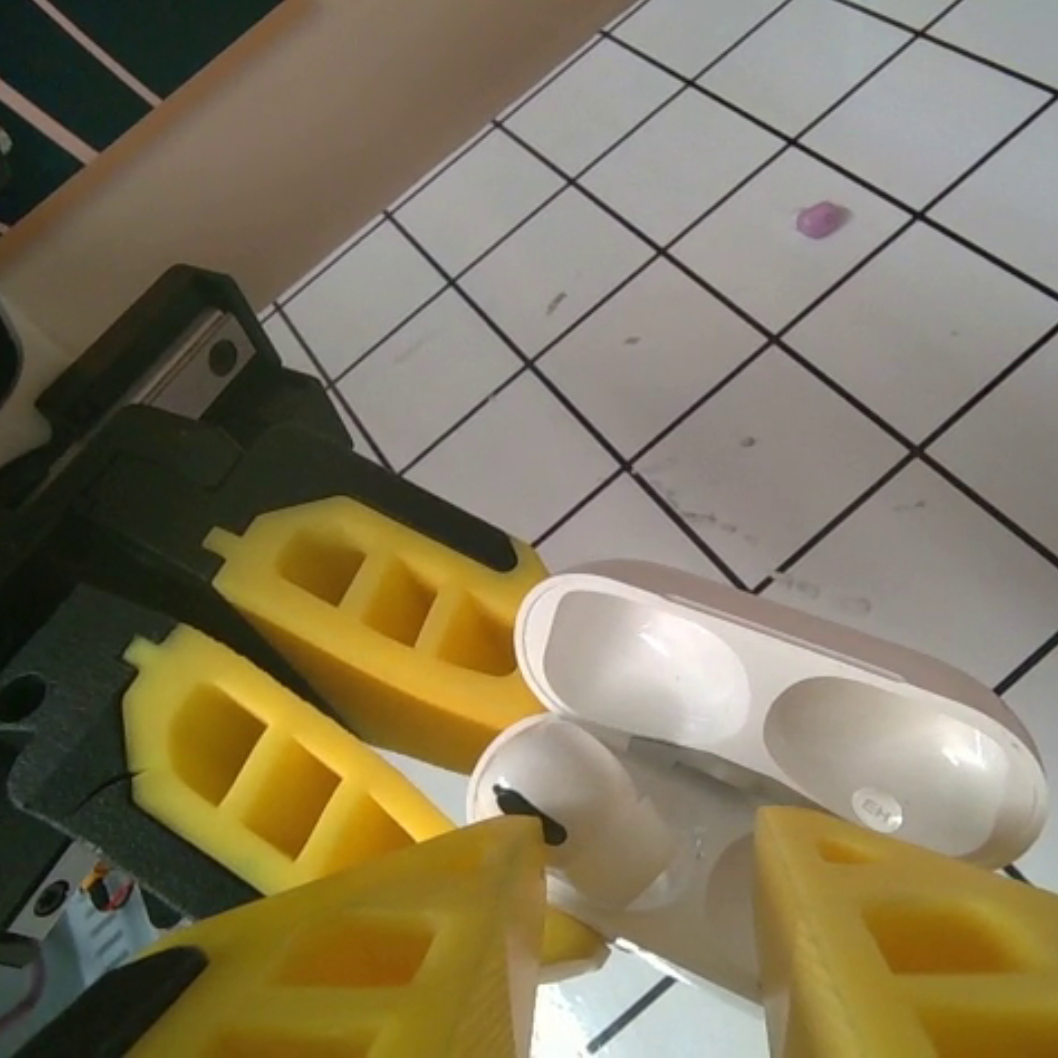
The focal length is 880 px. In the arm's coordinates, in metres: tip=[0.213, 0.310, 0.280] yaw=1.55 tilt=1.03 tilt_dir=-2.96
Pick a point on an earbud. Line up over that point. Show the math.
Earbud: at (563, 818)
Spot straight below the gripper: (661, 864)
Error right in the picture ≈ -0.008 m
Error up in the picture ≈ 0.004 m
Picture right, in the arm's axes = (cos(yaw), sin(yaw)) = (cos(1.55), sin(1.55)) = (0.021, 1.000)
Picture up, in the arm's axes = (-sin(yaw), cos(yaw)) = (-1.000, 0.021)
Move = error right × picture right + error up × picture up = -0.008 × (0.021, 1.000) + 0.004 × (-1.000, 0.021) = (-0.004, -0.008) m
Goal = tip + move = (0.213, 0.310) + (-0.004, -0.008) = (0.209, 0.302) m
Distance to move = √((-0.004)² + (-0.008)²) = 0.009 m
Lined up to begin with (within 0.02 m)? 0.009 < 0.02, so yes
